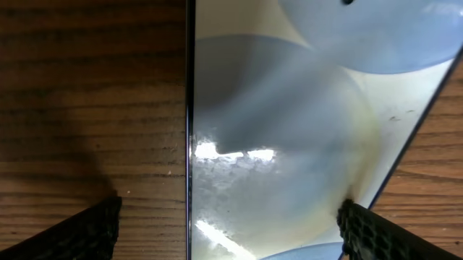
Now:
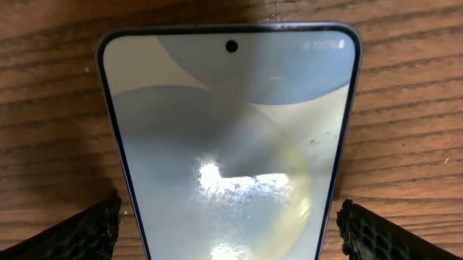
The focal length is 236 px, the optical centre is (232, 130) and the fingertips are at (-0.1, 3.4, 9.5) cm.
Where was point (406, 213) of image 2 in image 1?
[449, 192]
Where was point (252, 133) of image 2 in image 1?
[334, 105]
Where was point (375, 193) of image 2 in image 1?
[426, 171]
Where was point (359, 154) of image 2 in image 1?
[425, 128]
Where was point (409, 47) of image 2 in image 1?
out of view
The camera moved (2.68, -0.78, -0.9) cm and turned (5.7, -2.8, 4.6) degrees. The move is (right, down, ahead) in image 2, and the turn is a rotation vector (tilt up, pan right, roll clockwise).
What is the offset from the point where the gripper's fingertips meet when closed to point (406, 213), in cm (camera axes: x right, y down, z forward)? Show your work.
Match in image 1: (449, 192)
Lens distortion: small
Corrected for the turn = (449, 192) rotated by (-5.7, 2.8, -4.6) degrees = (484, 202)
Parallax in x = 484 - 406 = 78 px
Pixels from centre = 484 - 232 = 252 px
Depth = (focal length * move right - pixels from centre * move ahead) / parallax = (236 * 2.68 - 252 * (-0.9)) / 78 = (632.48 - (-226.8)) / 78 = 859.28 / 78 = 11.0 cm
Right of the camera: about 8.3 cm
Down from the camera: about 3.9 cm
From the fingertips = (right, down, depth) - fingertips = (8.3, 3.9, 11.0) - (-0.1, 3.4, 9.5) = (8.4, 0.5, 1.5) cm
Between the fingers? no
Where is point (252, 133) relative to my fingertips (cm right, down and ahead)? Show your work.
Match in image 1: (334, 105)
Lens distortion: small
Corrected for the turn = (334, 105) rotated by (-5.7, 2.8, -4.6) degrees = (346, 120)
Parallax in x = 346 - 252 = 94 px
Pixels from centre = 346 - 232 = 114 px
Depth = (focal length * move right - pixels from centre * move ahead) / parallax = (236 * 2.68 - 114 * (-0.9)) / 94 = (632.48 - (-102.6)) / 94 = 735.08 / 94 = 7.8 cm
Right of the camera = (x - centre x) * depth / focal length = (252 - 232) * 7.8 / 236 = 0.7 cm
Down from the camera = (y - centre y) * depth / focal length = (133 - 130) * 7.8 / 236 = 0.1 cm
From the fingertips = (right, down, depth) - fingertips = (0.7, 0.1, 7.8) - (-0.1, 3.4, 9.5) = (0.8, -3.3, -1.7) cm
Between the fingers? no
